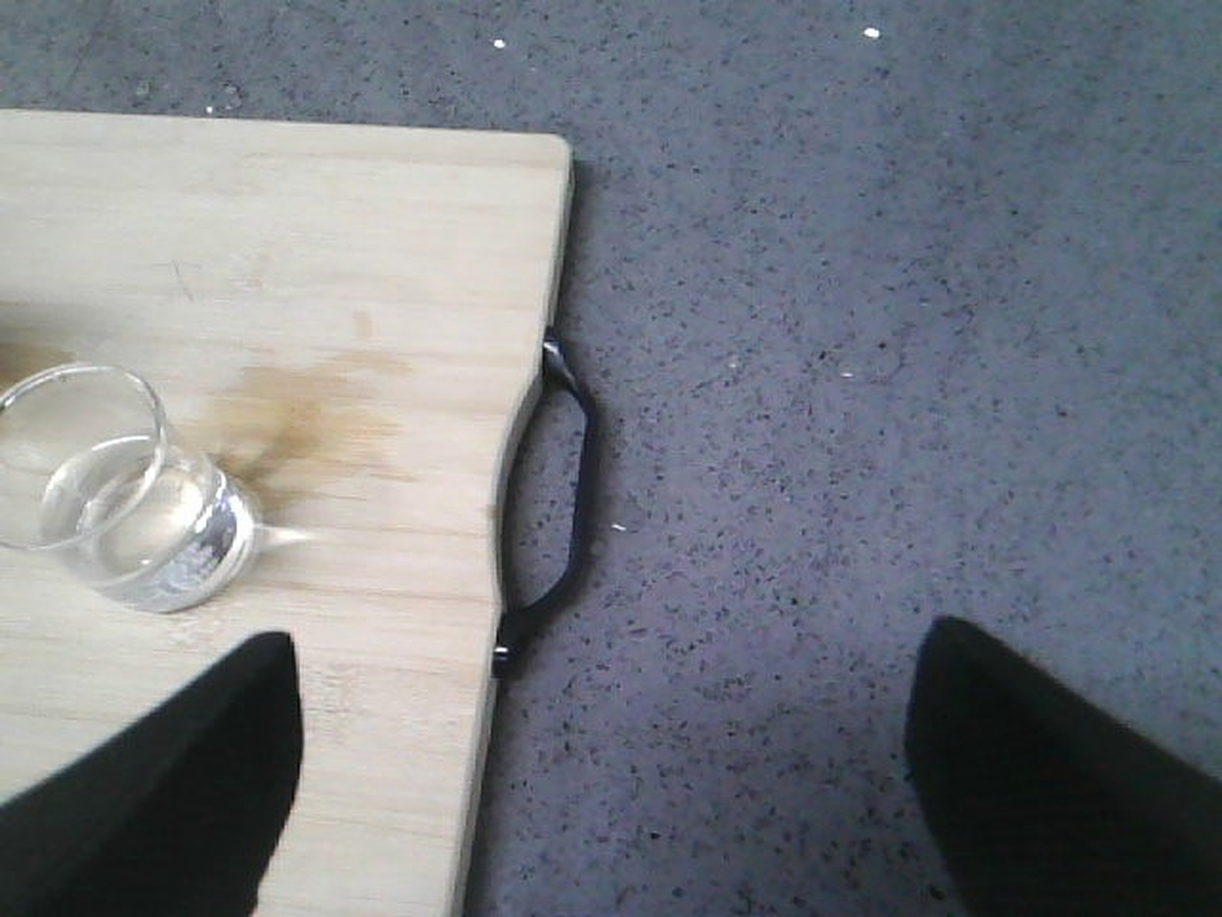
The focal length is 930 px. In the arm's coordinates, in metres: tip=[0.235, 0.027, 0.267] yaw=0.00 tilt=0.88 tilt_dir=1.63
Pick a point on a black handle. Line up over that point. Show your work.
Black handle: at (524, 621)
Spot straight below the gripper: (670, 842)
Offset right in the image ~ -0.037 m
Offset up in the image ~ 0.057 m
Image right, in the arm's axes = (cos(yaw), sin(yaw)) = (cos(0.00), sin(0.00)) = (1.000, 0.000)
Image up, in the arm's axes = (-sin(yaw), cos(yaw)) = (0.000, 1.000)
Move = offset right * image right + offset up * image up = -0.037 * (1.000, 0.000) + 0.057 * (0.000, 1.000) = (-0.037, 0.057) m
New position = tip + move = (0.235, 0.027) + (-0.037, 0.057) = (0.198, 0.084) m
Length of the move = sqrt((-0.037)**2 + 0.057**2) = 0.068 m
Lined up already (within 0.02 m)? 0.068 >= 0.02, so no
